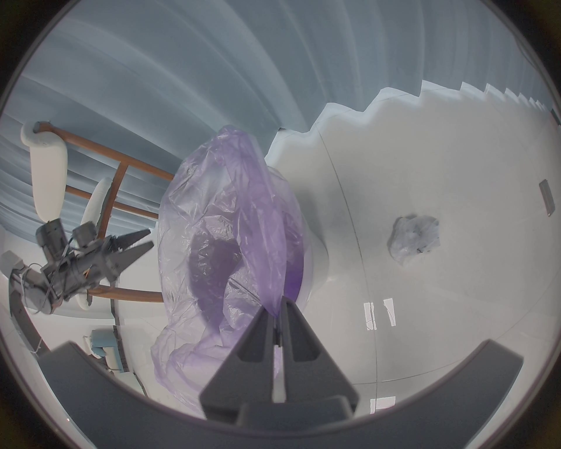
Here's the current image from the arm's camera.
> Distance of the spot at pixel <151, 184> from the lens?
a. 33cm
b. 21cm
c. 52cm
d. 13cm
c
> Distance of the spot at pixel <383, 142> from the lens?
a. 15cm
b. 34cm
b
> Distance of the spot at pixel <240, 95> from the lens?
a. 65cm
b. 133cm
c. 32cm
c
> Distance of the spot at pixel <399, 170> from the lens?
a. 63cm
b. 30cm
b
